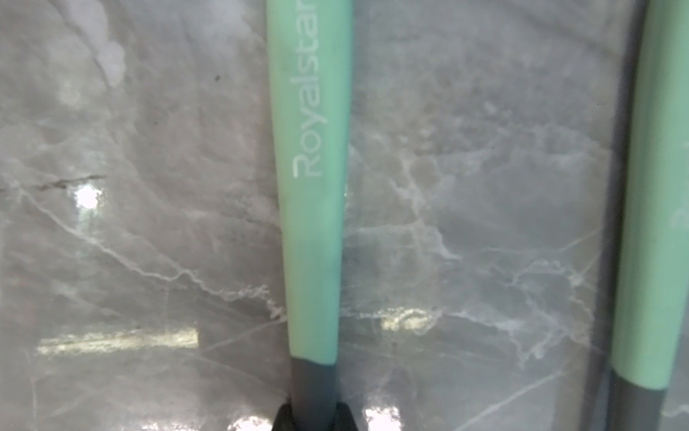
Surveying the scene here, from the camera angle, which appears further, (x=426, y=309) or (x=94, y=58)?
(x=426, y=309)

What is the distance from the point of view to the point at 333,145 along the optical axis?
75mm

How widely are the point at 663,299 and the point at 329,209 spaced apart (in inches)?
3.62

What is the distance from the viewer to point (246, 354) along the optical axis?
8.9cm

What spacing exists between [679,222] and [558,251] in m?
0.03

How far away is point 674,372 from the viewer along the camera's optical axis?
0.372 ft

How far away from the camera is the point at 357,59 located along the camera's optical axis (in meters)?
0.08

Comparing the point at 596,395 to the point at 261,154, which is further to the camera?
the point at 596,395

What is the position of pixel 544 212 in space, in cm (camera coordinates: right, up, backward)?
(5.5, 0.0, -9.8)

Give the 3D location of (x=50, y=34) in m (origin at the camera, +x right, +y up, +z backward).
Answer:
(-0.068, 0.039, -0.072)

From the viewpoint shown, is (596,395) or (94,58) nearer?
(94,58)

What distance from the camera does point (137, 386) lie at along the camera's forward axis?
8.5 centimetres

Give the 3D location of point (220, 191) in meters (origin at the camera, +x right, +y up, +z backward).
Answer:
(-0.032, 0.006, -0.083)

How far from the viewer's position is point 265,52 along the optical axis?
8.0 centimetres

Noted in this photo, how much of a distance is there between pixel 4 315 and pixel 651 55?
0.580 ft

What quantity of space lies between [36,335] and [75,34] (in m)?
0.07

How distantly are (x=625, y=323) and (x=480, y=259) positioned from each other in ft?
0.14

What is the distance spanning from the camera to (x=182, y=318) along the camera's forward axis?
0.279 ft

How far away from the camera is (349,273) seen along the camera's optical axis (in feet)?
0.30

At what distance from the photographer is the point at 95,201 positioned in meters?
0.08

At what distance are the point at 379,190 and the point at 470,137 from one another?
0.03 meters
